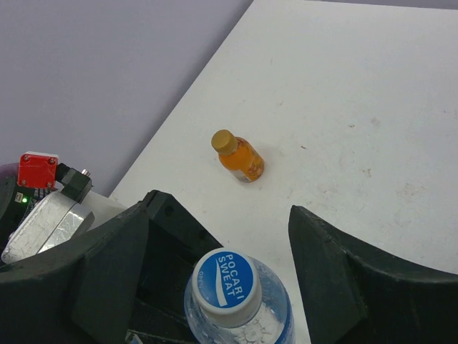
(1) If the photo were flipped upside down, which of the orange-gold cap at pixel (223,140) or the blue-and-white round plastic screw cap at pixel (226,281) would end up nearer the top edge?
Solution: the blue-and-white round plastic screw cap
(2) If the blue-and-white round plastic screw cap at pixel (226,281) and the small orange bottle at pixel (238,156) swapped places, would the blue-and-white round plastic screw cap at pixel (226,281) look smaller to the camera afterward?
Solution: yes
(3) First claim: the blue-and-white round plastic screw cap at pixel (226,281) is closer to the camera than the small orange bottle at pixel (238,156). Second claim: the small orange bottle at pixel (238,156) is closer to the camera than the blue-and-white round plastic screw cap at pixel (226,281). Which should be accepted, the first claim or the second claim?
Solution: the first claim
